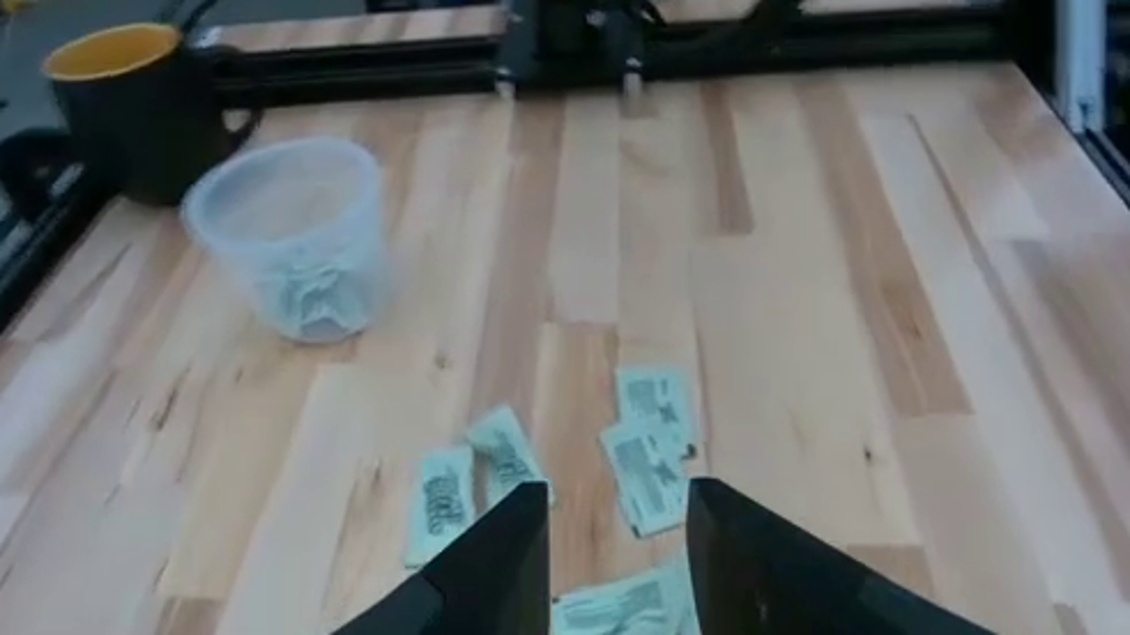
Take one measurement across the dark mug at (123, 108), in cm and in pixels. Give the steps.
Real size ≈ 11.7 cm
Edges: (115, 28), (132, 198)
Size in the image = √((132 − 115)² + (198 − 28)²) = 171 px
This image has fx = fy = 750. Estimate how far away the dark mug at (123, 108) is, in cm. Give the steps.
Depth = focal length × real size / size in the image = 750 × 11.7 / 171 = 51.3 cm
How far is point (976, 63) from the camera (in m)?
0.62
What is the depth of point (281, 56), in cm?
68.4
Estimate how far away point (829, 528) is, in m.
0.34
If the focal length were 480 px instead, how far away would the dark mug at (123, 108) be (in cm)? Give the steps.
Depth = focal length × real size / size in the image = 480 × 11.7 / 171 = 32.8 cm
